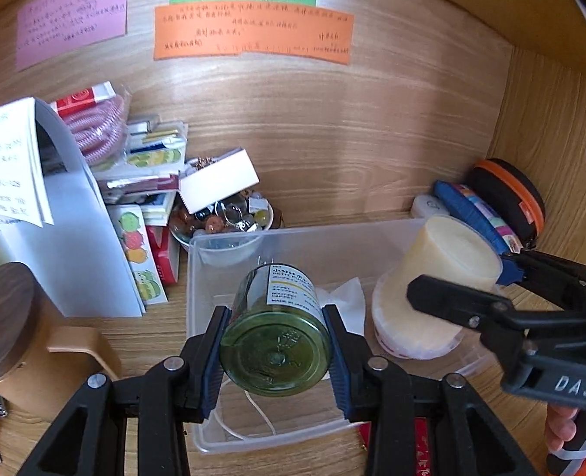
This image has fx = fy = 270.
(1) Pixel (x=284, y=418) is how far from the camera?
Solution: Approximately 170 mm.
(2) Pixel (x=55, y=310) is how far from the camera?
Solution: Approximately 119 mm.
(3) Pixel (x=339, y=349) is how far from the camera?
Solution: Approximately 83 mm.
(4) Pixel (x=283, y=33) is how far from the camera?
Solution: Approximately 217 mm.
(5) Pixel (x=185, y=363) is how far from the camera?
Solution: Approximately 72 mm.
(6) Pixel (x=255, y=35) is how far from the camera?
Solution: Approximately 213 mm.
